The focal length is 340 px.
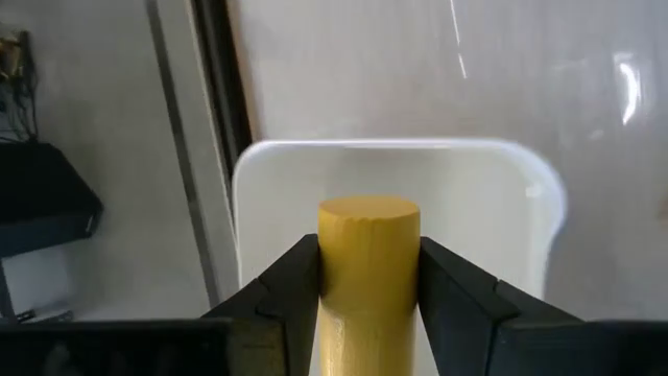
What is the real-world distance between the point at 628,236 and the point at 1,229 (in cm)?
218.8

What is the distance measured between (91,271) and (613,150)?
2.64 meters

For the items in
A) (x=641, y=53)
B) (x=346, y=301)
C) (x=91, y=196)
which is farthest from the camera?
(x=91, y=196)

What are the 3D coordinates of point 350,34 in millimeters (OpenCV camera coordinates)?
(8, -93, 202)

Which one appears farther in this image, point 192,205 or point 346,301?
point 192,205

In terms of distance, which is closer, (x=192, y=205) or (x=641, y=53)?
(x=641, y=53)

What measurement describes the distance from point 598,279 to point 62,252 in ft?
9.53

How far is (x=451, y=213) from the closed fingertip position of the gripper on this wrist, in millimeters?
98

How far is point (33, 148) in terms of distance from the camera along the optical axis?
2.00m

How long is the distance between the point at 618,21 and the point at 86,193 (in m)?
2.39

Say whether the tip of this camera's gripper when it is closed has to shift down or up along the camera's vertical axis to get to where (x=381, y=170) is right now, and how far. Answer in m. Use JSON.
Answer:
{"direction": "up", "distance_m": 0.031}

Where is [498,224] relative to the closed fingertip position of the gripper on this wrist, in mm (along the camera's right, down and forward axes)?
(76, -1, 71)

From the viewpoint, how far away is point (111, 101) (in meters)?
1.76

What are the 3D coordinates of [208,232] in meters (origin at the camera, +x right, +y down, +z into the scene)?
(-0.597, 0.191, 1.562)

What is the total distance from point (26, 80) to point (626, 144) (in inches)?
116.93

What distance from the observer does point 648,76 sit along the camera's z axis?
144 mm

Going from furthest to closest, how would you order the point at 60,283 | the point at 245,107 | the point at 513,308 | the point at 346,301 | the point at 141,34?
the point at 60,283
the point at 141,34
the point at 245,107
the point at 346,301
the point at 513,308

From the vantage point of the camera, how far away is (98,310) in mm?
2149

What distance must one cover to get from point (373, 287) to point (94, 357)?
6.4cm

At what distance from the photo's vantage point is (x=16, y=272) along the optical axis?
2.60m

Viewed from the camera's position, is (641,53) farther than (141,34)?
No

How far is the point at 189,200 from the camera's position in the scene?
1589 mm

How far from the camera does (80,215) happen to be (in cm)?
186.8

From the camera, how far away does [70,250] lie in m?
2.20

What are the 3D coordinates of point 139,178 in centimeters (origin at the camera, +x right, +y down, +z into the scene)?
(-102.8, -6.8, 174.5)

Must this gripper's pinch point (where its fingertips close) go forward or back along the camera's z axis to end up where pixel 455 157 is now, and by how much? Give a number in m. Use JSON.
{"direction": "forward", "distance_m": 0.075}

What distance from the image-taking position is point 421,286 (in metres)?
0.10
